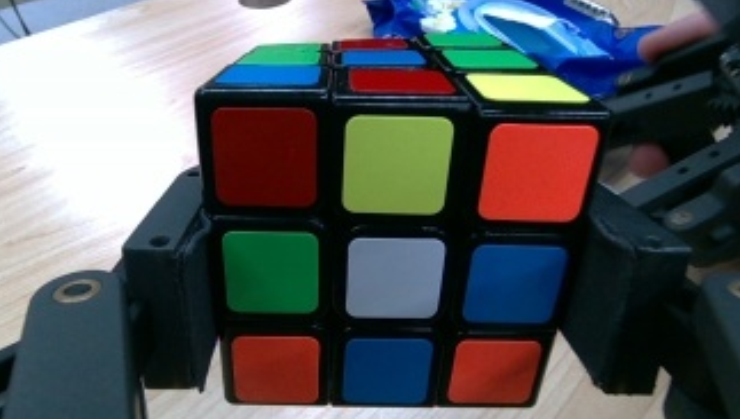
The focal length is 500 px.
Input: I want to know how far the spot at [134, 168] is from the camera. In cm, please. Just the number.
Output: 26.5
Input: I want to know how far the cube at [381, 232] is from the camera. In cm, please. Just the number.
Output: 7.9
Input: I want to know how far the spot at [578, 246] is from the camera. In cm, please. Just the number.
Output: 8.2
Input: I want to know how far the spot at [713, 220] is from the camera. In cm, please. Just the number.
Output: 16.8
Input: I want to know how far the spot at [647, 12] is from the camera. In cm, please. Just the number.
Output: 41.1
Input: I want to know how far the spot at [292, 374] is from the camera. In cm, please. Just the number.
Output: 9.0
